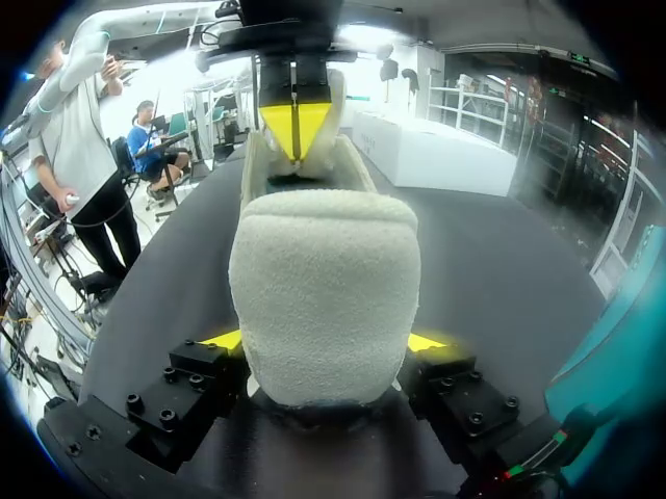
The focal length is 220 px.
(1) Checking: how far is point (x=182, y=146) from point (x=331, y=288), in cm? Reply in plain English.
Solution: A straight line from point (x=182, y=146) to point (x=331, y=288) would be 285.3 cm long.
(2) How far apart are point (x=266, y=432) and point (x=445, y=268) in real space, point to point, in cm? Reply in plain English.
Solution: The straight-line distance between point (x=266, y=432) and point (x=445, y=268) is 20.2 cm.
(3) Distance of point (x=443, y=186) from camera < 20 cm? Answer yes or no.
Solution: no
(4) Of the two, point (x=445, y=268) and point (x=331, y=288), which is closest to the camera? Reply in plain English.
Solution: Between point (x=445, y=268) and point (x=331, y=288), the one closer to the camera is point (x=331, y=288).
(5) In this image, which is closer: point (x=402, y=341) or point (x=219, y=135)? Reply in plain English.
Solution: Point (x=402, y=341) and point (x=219, y=135) differ in depth, and the closer of them is point (x=402, y=341).
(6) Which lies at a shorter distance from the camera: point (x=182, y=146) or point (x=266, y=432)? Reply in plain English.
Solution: Looking at point (x=182, y=146) and point (x=266, y=432), what sits nearer the lens is point (x=266, y=432).
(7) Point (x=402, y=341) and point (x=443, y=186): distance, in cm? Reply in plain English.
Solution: Going straight from point (x=402, y=341) to point (x=443, y=186) covers 35.8 cm.
